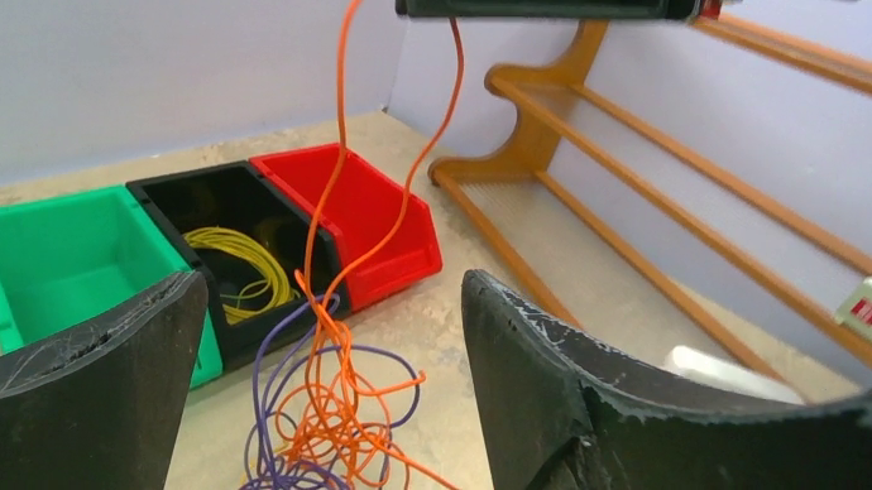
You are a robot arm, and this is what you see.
Q: As the camera sees it, how much left or right, up or down, and forward or back does the green bin at (x=44, y=215) need to travel to get to the black bin at (x=183, y=186)?
A: Right: 8 cm, up: 2 cm and forward: 8 cm
Q: Please indicate whether the red bin at (x=373, y=226) is to the left or right of the robot's gripper in the image.
A: Right
Q: fingertips short of the red bin at (x=373, y=226) after moving the gripper 14 cm forward?
A: Yes
